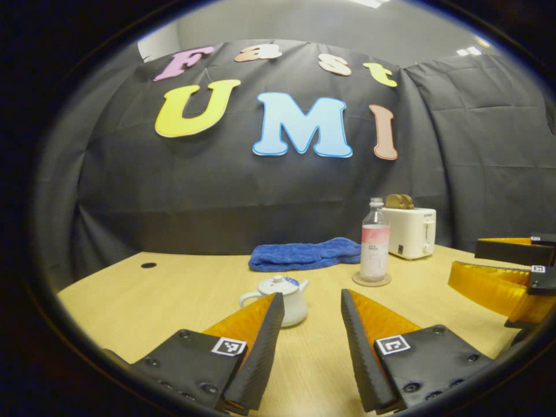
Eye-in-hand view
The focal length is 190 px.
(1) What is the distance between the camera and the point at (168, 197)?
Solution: About 59.6cm.
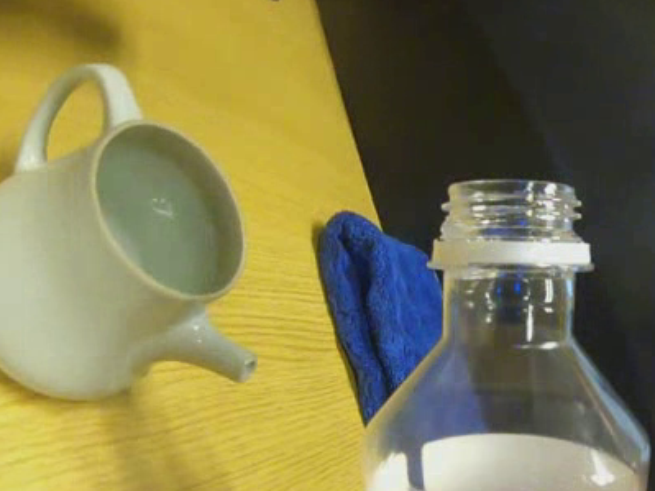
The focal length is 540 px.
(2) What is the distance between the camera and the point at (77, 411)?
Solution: About 18.2cm.
